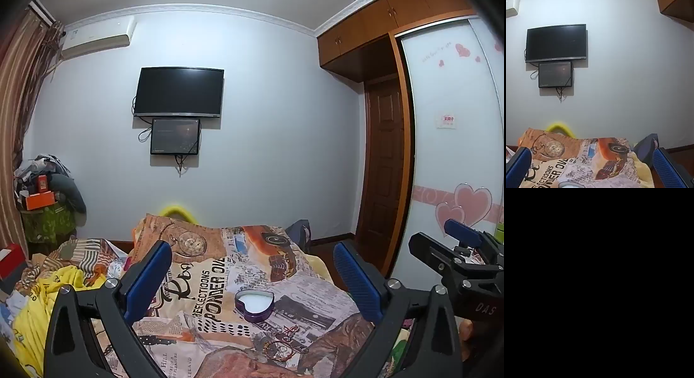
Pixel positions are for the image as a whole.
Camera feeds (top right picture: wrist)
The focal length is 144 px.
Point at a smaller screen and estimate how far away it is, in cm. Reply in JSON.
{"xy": [556, 75], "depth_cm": 156.0}
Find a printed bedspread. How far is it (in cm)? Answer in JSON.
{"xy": [618, 187], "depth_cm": 47.5}
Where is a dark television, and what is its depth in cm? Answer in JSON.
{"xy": [556, 43], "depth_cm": 151.4}
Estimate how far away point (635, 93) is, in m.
1.70
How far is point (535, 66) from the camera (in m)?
1.60
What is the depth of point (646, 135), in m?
1.78
